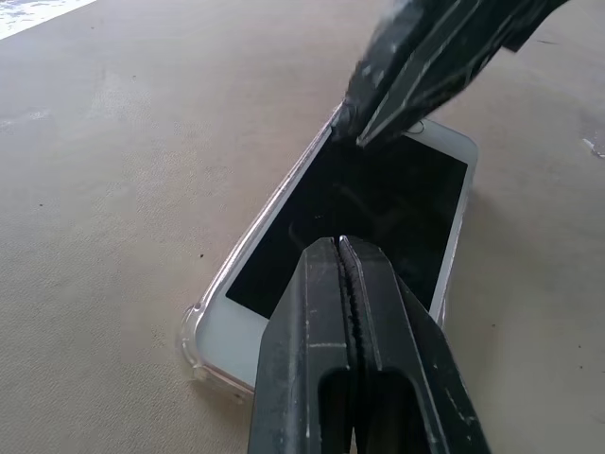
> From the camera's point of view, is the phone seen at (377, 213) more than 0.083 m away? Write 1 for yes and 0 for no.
1
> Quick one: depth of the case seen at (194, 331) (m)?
The case seen at (194, 331) sits 0.091 m from the camera.
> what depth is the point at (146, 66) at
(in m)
The depth of the point at (146, 66) is 0.160 m.
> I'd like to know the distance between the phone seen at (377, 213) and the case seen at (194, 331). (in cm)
The phone seen at (377, 213) and the case seen at (194, 331) sit about 6.9 cm from each other.
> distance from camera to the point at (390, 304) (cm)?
Along the camera's viewing axis, the point at (390, 304) is 6.4 cm out.
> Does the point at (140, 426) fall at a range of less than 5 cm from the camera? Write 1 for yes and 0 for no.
0
